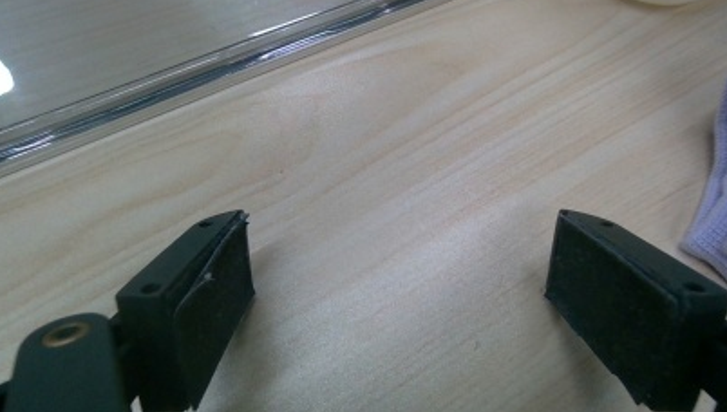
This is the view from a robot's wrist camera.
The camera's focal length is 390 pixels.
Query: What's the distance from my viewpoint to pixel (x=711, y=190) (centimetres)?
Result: From the lens, pixel (x=711, y=190) is about 11.9cm away.
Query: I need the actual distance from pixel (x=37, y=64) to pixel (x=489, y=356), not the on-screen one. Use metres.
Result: A string stretched from pixel (x=37, y=64) to pixel (x=489, y=356) would measure 0.176m.
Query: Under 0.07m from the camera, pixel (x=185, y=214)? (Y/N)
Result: N.
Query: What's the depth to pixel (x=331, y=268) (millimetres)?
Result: Seen from the camera, pixel (x=331, y=268) lies at a depth of 105mm.
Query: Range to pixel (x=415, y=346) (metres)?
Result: From the viewpoint of this photo, pixel (x=415, y=346) is 0.095m away.
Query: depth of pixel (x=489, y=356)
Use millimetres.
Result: The camera is separated from pixel (x=489, y=356) by 94mm.
